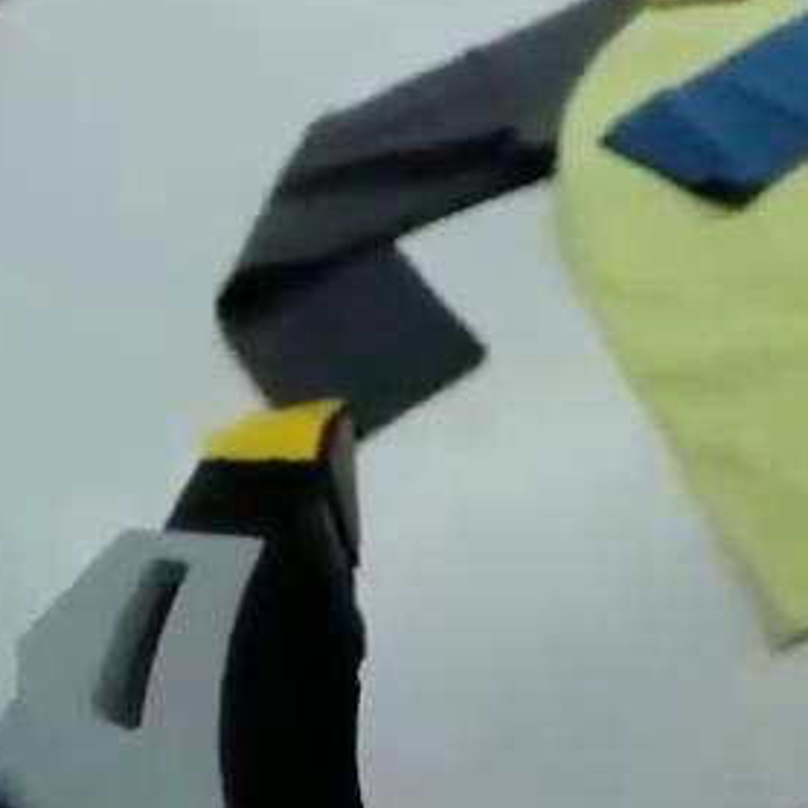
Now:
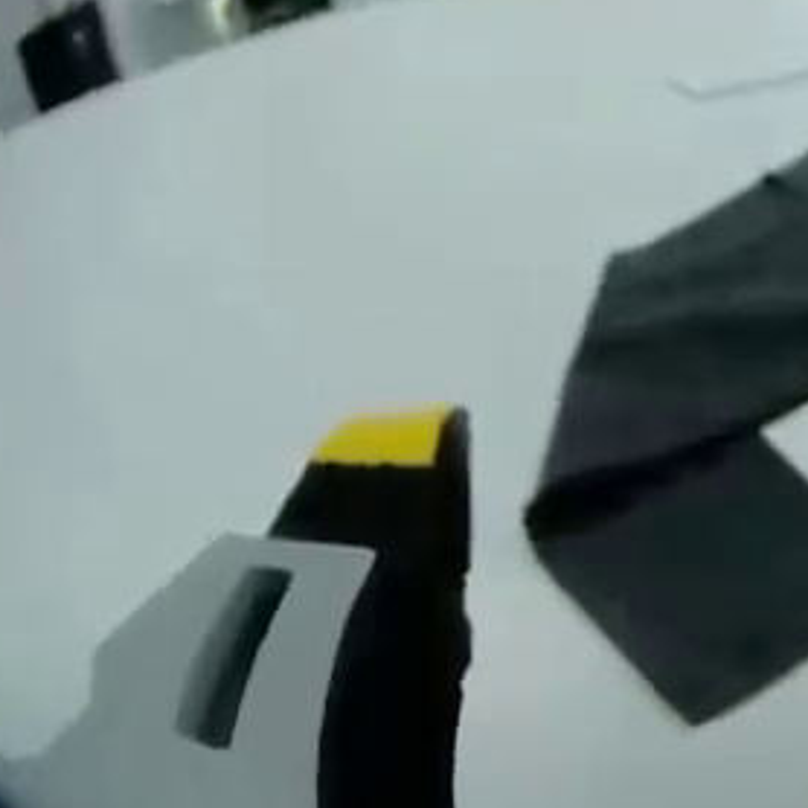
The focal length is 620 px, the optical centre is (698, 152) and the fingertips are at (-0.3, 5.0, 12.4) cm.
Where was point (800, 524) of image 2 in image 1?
[403, 311]
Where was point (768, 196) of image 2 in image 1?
[465, 64]
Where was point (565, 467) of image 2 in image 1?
[249, 266]
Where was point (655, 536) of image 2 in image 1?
[299, 316]
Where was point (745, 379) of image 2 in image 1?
[388, 204]
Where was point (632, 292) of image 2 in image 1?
[330, 141]
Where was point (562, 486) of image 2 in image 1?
[244, 280]
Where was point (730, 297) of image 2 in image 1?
[395, 144]
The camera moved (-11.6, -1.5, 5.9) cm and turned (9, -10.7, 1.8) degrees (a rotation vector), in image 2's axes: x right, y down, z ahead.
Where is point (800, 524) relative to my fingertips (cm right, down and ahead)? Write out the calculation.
Match in image 1: (403, 311)
Lens distortion: too large to triangulate
Depth by eye ≈ 17.8 cm
Right of the camera ≈ 3.4 cm
Down from the camera ≈ 12.4 cm
Offset = (right, down, depth) - fingertips = (3.4, 12.4, 17.8) - (-0.3, 5.0, 12.4) = (3.7, 7.4, 5.4) cm
If I closed now, would that point be between the fingertips? no
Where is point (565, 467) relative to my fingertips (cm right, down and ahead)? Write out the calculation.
Match in image 1: (249, 266)
Lens distortion: too large to triangulate
Depth by eye ≈ 19.8 cm
Right of the camera ≈ -4.8 cm
Down from the camera ≈ 11.3 cm
Offset = (right, down, depth) - fingertips = (-4.8, 11.3, 19.8) - (-0.3, 5.0, 12.4) = (-4.5, 6.3, 7.4) cm
If I closed now, would that point be between the fingertips? no
